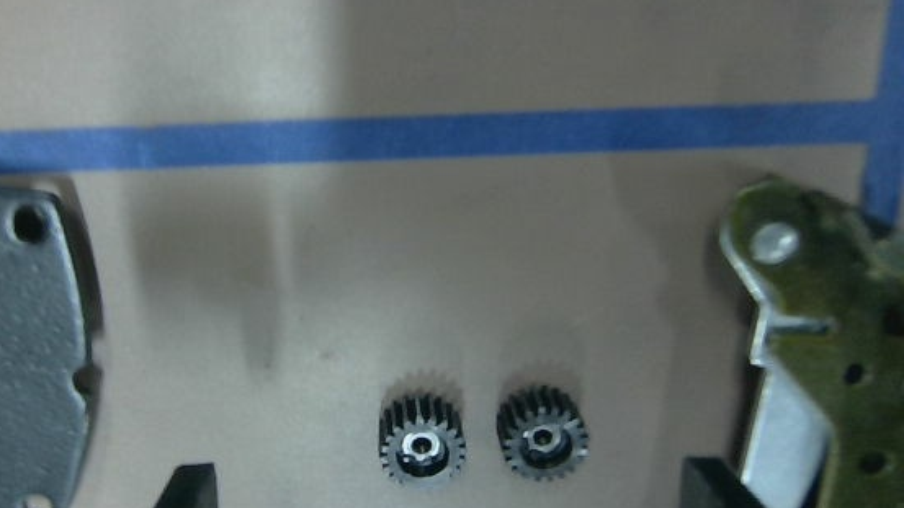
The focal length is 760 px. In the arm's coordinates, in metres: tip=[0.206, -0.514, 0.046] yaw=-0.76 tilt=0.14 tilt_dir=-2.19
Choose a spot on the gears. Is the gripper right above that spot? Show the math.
Gears: pixel (422, 433)
Spot straight below the gripper: (433, 408)
Offset right in the picture ~ -0.003 m
Offset up in the picture ~ -0.007 m
Picture right, in the arm's axes = (cos(yaw), sin(yaw)) = (cos(-0.76), sin(-0.76)) = (0.725, -0.689)
Picture up, in the arm's axes = (-sin(yaw), cos(yaw)) = (0.689, 0.725)
Move = offset right * picture right + offset up * picture up = -0.003 * (0.725, -0.689) + (-0.007) * (0.689, 0.725) = (-0.007, -0.003) m
New position = tip + move = (0.206, -0.514) + (-0.007, -0.003) = (0.199, -0.517) m
Distance to move = sqrt((-0.007)**2 + (-0.003)**2) = 0.008 m
Lined up (within 0.02 m)? 0.008 < 0.02, so yes
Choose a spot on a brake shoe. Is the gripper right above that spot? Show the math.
Brake shoe: pixel (821, 368)
Spot straight below the gripper: (433, 408)
Offset right in the picture ~ 0.088 m
Offset up in the picture ~ 0.015 m
Picture right, in the arm's axes = (cos(yaw), sin(yaw)) = (cos(-0.76), sin(-0.76)) = (0.725, -0.689)
Picture up, in the arm's axes = (-sin(yaw), cos(yaw)) = (0.689, 0.725)
Move = offset right * picture right + offset up * picture up = 0.088 * (0.725, -0.689) + 0.015 * (0.689, 0.725) = (0.074, -0.050) m
New position = tip + move = (0.206, -0.514) + (0.074, -0.050) = (0.280, -0.564) m
Distance to move = sqrt(0.074**2 + (-0.050)**2) = 0.089 m
Lined up (within 0.02 m)? 0.089 >= 0.02, so no
